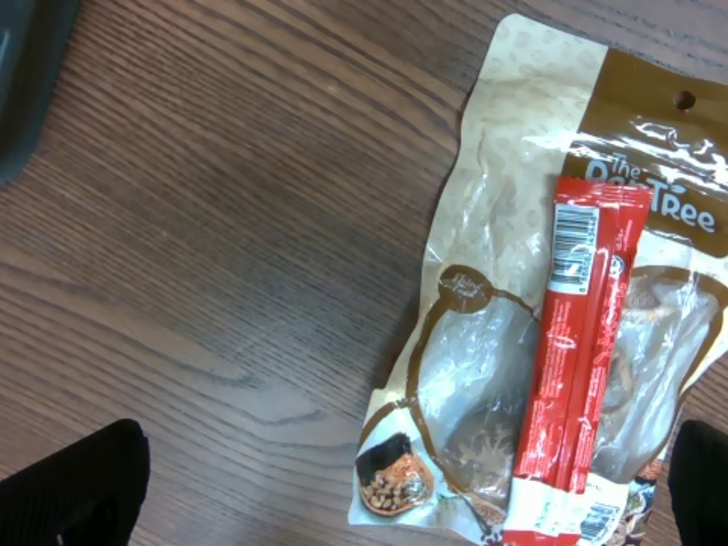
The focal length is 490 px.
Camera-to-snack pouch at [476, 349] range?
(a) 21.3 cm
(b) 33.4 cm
a
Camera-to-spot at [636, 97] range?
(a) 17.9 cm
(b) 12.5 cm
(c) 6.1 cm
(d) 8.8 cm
a
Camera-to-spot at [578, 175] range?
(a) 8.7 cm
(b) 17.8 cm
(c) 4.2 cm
b
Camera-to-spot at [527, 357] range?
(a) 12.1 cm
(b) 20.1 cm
b
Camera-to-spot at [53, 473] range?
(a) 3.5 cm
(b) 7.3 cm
b
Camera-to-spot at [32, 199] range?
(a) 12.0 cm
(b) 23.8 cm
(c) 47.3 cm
b
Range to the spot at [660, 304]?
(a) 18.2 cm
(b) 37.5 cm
a
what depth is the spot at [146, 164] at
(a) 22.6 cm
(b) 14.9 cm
a
